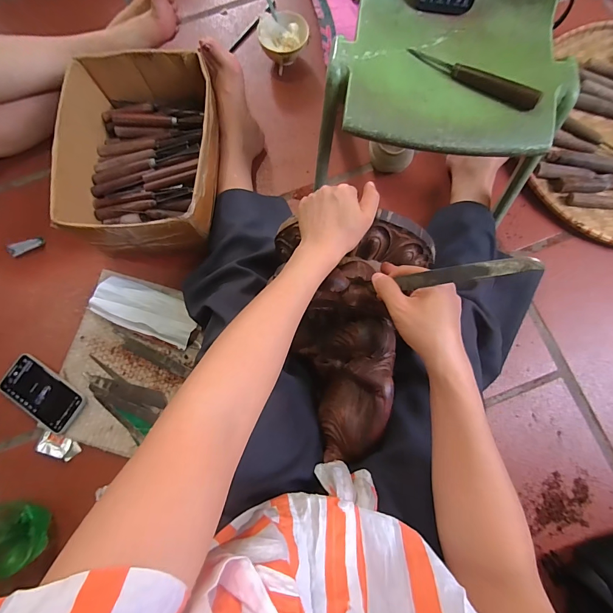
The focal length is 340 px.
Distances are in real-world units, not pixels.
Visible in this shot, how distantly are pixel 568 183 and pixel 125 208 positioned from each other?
82.6 centimetres

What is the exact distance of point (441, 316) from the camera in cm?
32.1

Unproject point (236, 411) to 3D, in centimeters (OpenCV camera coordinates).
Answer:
(-5.5, 8.2, 26.8)

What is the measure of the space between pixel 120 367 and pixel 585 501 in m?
0.826

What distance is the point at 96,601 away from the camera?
15.9 cm

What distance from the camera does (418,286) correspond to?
0.344 m

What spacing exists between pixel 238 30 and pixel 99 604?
0.967m

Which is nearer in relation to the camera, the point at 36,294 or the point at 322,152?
the point at 322,152

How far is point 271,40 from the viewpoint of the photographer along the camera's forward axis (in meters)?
0.707

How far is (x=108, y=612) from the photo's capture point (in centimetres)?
15.7

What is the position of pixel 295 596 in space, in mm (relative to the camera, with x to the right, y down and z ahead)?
(-7, 183, 216)

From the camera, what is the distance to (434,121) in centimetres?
42.3

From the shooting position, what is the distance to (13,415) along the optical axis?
0.602 m

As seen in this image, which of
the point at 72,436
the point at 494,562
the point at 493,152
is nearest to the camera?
the point at 494,562

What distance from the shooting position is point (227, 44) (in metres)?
0.758

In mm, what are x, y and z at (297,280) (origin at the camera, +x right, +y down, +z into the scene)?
(-9, -27, 347)

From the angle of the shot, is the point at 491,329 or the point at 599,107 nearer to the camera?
the point at 491,329

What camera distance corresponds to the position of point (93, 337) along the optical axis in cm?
63.6

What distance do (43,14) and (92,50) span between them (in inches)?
14.18

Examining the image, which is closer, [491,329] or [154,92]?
[491,329]

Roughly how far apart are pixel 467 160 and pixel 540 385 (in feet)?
1.396

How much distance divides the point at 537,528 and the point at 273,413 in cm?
48.7

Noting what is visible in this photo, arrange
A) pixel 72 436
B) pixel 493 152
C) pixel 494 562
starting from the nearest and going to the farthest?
pixel 494 562 → pixel 493 152 → pixel 72 436
